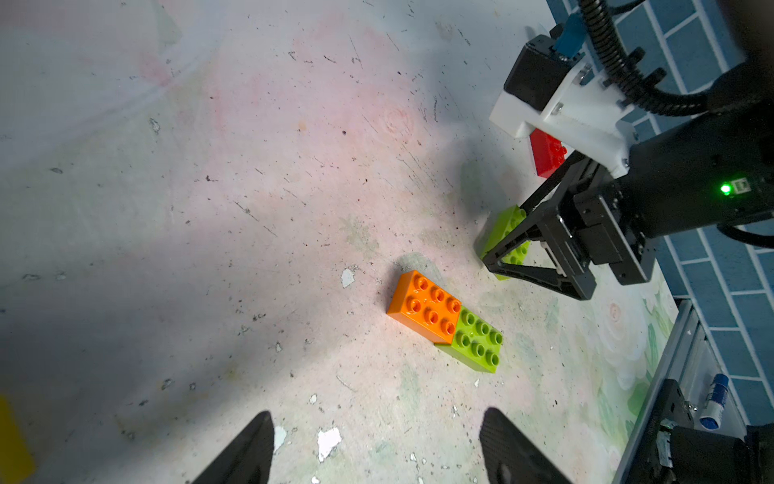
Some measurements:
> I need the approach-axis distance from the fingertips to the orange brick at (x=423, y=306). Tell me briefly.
The approach depth from the fingertips to the orange brick at (x=423, y=306) is about 9.1 cm.
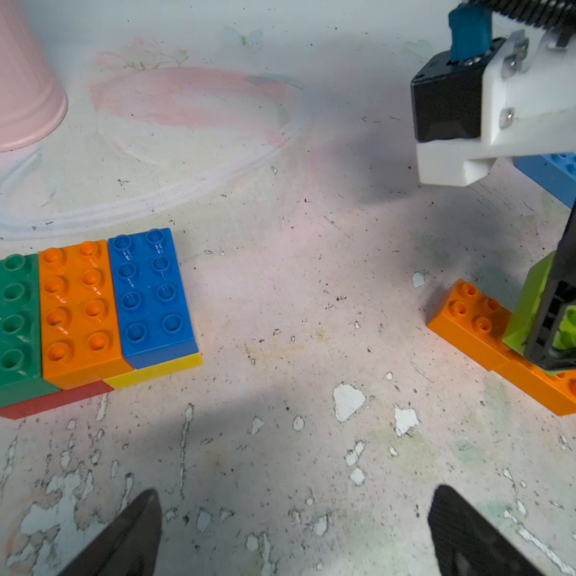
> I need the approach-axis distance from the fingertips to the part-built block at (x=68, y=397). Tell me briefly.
The approach depth from the fingertips to the part-built block at (x=68, y=397) is about 6.3 cm.
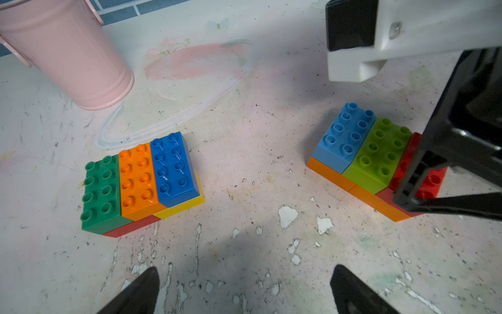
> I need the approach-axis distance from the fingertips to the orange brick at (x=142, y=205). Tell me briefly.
The approach depth from the fingertips to the orange brick at (x=142, y=205) is about 5.9 cm.
